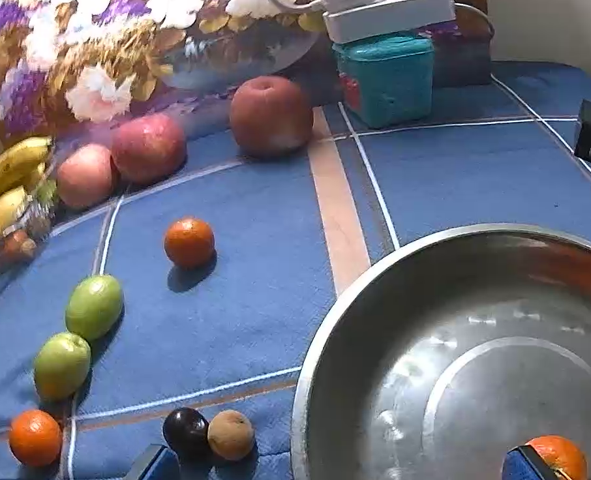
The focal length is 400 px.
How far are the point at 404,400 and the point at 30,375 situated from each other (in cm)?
28.0

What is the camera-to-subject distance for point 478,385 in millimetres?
182

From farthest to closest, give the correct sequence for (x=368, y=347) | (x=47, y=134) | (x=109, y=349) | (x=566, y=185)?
(x=47, y=134), (x=566, y=185), (x=109, y=349), (x=368, y=347)

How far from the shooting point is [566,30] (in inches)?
16.97

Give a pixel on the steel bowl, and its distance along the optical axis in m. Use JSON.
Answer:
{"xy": [471, 345], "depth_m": 0.199}

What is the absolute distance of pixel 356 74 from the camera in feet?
1.12

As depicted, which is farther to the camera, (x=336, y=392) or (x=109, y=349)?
(x=109, y=349)

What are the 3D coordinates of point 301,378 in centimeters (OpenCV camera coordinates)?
(0.2, 6.2, 17.3)

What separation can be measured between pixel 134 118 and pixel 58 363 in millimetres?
292

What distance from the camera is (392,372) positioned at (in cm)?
19.7

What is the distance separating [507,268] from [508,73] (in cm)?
36.1

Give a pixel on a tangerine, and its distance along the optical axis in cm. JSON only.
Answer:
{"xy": [559, 457], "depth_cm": 12.1}

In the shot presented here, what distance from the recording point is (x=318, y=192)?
0.31 m

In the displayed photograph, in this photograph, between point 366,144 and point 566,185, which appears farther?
point 366,144

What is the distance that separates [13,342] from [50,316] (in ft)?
0.16

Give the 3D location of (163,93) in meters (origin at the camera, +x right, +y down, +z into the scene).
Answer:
(-0.145, -0.166, 0.405)

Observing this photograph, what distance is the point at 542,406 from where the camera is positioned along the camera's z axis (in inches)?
6.46

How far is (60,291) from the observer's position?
314 mm

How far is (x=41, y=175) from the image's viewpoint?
1.248 feet

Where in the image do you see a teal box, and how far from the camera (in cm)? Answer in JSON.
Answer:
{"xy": [386, 77], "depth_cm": 33.4}
